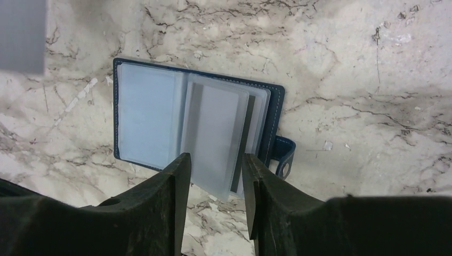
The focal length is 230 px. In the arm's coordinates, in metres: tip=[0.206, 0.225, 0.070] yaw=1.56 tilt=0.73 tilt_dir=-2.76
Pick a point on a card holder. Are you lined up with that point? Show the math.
Card holder: at (204, 114)
Spot straight below the gripper: (235, 141)
Error right in the image ≈ -0.026 m
Error up in the image ≈ 0.022 m
Image right, in the arm's axes = (cos(yaw), sin(yaw)) = (cos(1.56), sin(1.56)) = (0.011, 1.000)
Image up, in the arm's axes = (-sin(yaw), cos(yaw)) = (-1.000, 0.011)
Move = error right × image right + error up × image up = -0.026 × (0.011, 1.000) + 0.022 × (-1.000, 0.011) = (-0.022, -0.026) m
Goal = tip + move = (0.206, 0.225) + (-0.022, -0.026) = (0.184, 0.199) m
Distance to move = √((-0.022)² + (-0.026)²) = 0.034 m
Lined up (within 0.02 m)? 0.034 ≥ 0.02, so no
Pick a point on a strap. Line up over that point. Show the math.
Strap: at (284, 146)
Spot straight below the gripper: (235, 141)
Error right in the image ≈ 0.038 m
Error up in the image ≈ -0.004 m
Image right, in the arm's axes = (cos(yaw), sin(yaw)) = (cos(1.56), sin(1.56)) = (0.011, 1.000)
Image up, in the arm's axes = (-sin(yaw), cos(yaw)) = (-1.000, 0.011)
Move = error right × image right + error up × image up = 0.038 × (0.011, 1.000) + (-0.004) × (-1.000, 0.011) = (0.004, 0.038) m
Goal = tip + move = (0.206, 0.225) + (0.004, 0.038) = (0.210, 0.263) m
Distance to move = √(0.004² + 0.038²) = 0.038 m
Lined up before moving (within 0.02 m)? 0.038 ≥ 0.02, so no
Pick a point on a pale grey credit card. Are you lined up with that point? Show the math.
Pale grey credit card: at (22, 13)
Spot straight below the gripper: (235, 141)
Error right in the image ≈ -0.236 m
Error up in the image ≈ 0.120 m
Image right, in the arm's axes = (cos(yaw), sin(yaw)) = (cos(1.56), sin(1.56)) = (0.011, 1.000)
Image up, in the arm's axes = (-sin(yaw), cos(yaw)) = (-1.000, 0.011)
Move = error right × image right + error up × image up = -0.236 × (0.011, 1.000) + 0.120 × (-1.000, 0.011) = (-0.123, -0.235) m
Goal = tip + move = (0.206, 0.225) + (-0.123, -0.235) = (0.083, -0.010) m
Distance to move = √((-0.123)² + (-0.235)²) = 0.265 m
Lined up (within 0.02 m)? 0.265 ≥ 0.02, so no
